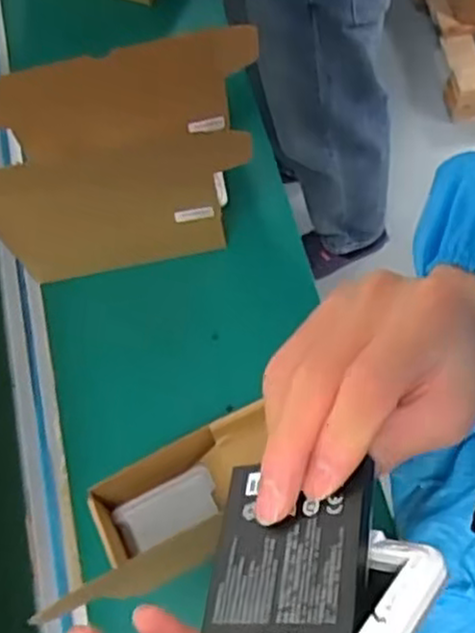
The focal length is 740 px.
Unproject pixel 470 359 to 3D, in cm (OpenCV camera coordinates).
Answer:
(9.9, 1.8, 30.9)

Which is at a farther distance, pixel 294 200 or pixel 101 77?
pixel 294 200

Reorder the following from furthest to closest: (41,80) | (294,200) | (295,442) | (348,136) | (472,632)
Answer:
(294,200)
(348,136)
(41,80)
(472,632)
(295,442)

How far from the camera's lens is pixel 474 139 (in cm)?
194.8

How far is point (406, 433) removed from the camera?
309 millimetres

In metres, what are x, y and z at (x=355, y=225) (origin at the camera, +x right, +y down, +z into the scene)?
(0.256, -0.198, 1.587)

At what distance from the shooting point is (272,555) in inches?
11.14

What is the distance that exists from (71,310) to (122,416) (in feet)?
0.432

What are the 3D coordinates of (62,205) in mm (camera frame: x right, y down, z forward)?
(-161, -102, 681)

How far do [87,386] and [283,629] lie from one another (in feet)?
1.830

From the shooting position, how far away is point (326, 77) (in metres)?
1.097

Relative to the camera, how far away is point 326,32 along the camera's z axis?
99.1 centimetres

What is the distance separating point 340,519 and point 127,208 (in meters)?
0.492

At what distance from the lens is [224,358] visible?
0.796 metres

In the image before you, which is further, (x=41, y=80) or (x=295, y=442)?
(x=41, y=80)

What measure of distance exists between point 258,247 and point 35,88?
0.297 meters

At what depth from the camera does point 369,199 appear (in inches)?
58.43

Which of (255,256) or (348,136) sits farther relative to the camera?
(348,136)

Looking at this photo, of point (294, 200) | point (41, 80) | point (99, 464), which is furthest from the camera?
point (294, 200)

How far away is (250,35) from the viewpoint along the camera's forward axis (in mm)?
687

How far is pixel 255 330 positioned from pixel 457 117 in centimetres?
134.1

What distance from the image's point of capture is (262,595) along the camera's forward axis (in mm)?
276

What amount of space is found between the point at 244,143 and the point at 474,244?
0.327 m
